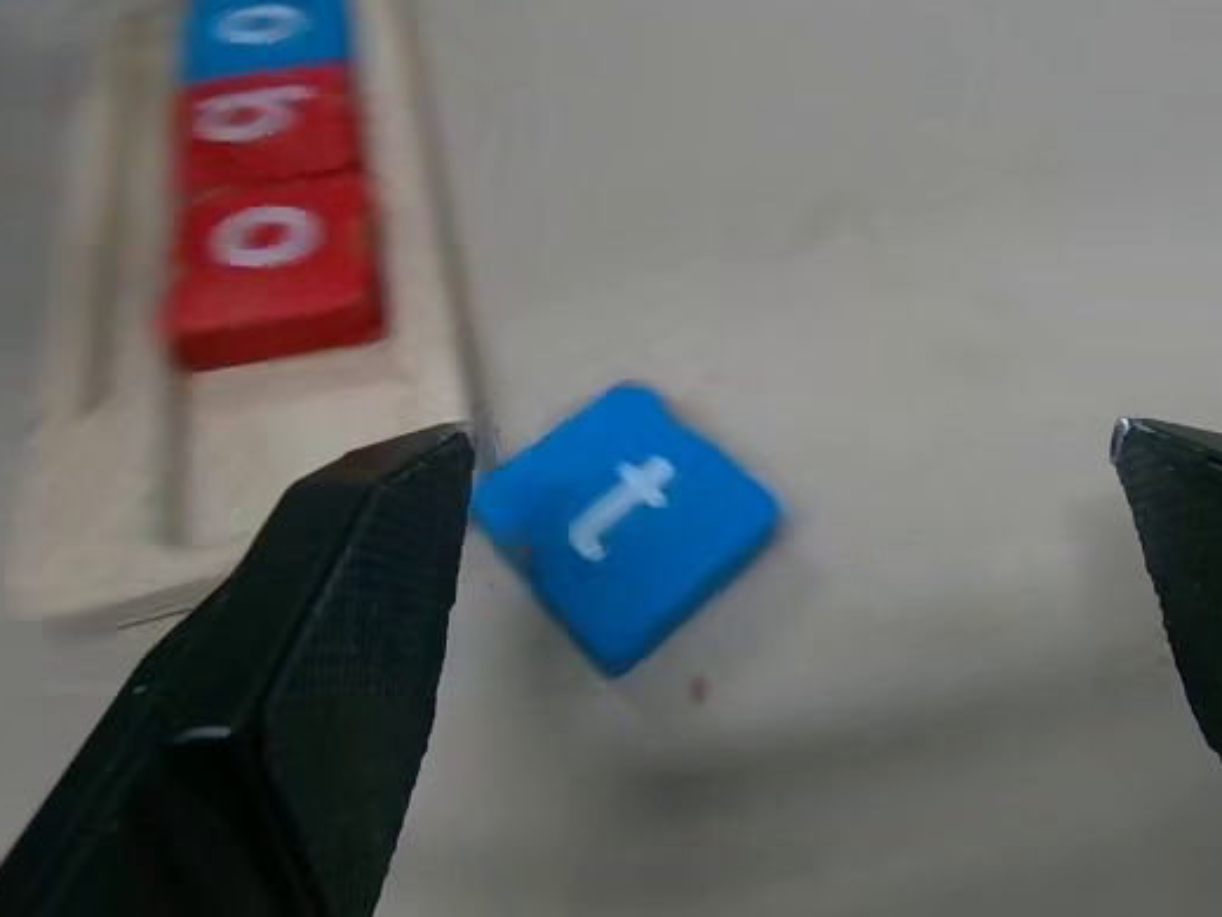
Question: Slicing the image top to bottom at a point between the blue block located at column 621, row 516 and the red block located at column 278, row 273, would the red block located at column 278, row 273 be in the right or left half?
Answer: left

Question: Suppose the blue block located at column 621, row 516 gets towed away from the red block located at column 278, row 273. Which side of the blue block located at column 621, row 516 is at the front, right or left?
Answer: right

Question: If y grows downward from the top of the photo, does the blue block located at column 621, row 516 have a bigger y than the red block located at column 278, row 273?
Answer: yes

